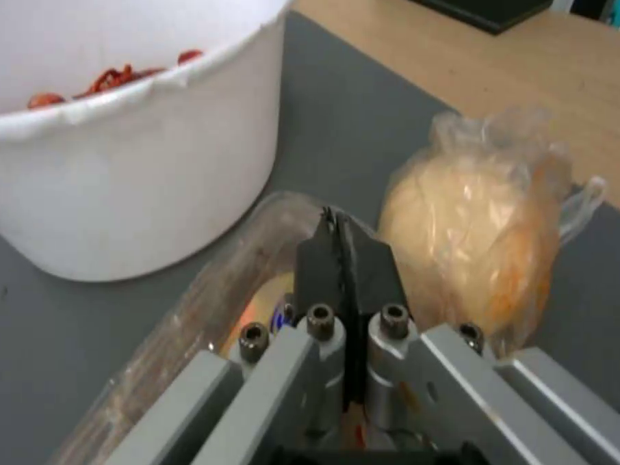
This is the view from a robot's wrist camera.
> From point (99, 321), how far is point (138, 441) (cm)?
roughly 15.5 cm
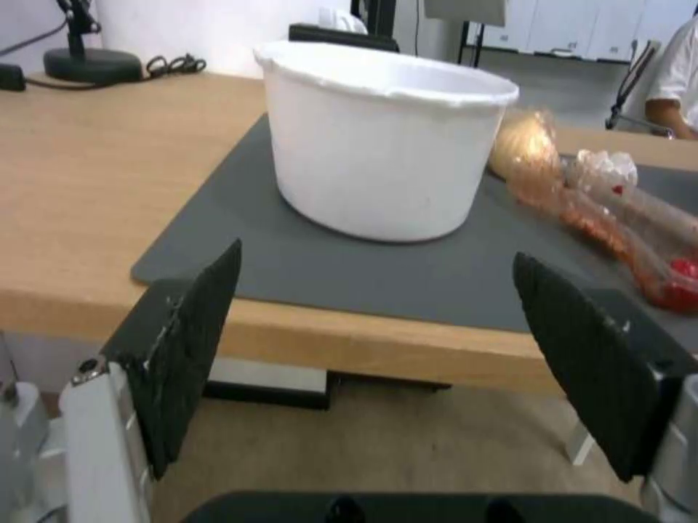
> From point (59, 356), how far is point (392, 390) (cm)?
roughly 104.7 cm
